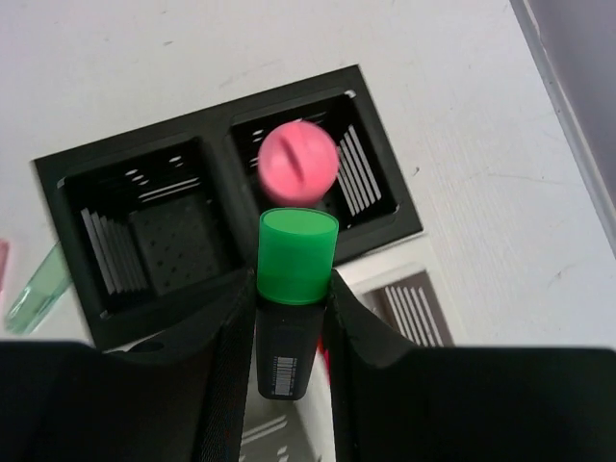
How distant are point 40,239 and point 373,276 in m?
0.28

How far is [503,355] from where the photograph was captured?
33 mm

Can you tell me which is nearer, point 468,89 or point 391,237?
point 391,237

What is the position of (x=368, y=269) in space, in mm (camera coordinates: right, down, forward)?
(33, 18, 211)

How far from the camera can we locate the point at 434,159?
365 millimetres

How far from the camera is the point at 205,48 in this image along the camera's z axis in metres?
0.35

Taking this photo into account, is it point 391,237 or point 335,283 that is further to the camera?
point 391,237

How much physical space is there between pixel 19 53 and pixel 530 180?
490 millimetres

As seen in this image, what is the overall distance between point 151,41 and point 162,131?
19.5 cm

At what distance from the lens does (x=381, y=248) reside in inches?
8.47

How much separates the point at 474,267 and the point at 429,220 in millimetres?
62

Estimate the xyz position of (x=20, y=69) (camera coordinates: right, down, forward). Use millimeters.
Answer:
(-251, -146, 326)

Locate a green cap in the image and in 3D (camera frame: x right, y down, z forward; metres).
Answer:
[296, 252], at (-0.004, 0.005, 0.121)

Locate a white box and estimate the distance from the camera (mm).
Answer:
(409, 301), 247 mm

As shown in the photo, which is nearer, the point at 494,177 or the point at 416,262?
the point at 416,262

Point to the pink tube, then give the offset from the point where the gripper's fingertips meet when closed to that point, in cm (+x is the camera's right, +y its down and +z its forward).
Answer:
[299,160], offset (0.2, -5.4, 3.5)

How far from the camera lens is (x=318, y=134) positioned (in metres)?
0.19

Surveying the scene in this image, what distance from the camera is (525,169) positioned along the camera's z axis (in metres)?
0.38

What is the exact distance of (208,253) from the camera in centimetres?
30.2

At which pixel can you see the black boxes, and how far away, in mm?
(145, 232), 297 mm

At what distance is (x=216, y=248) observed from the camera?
303 mm
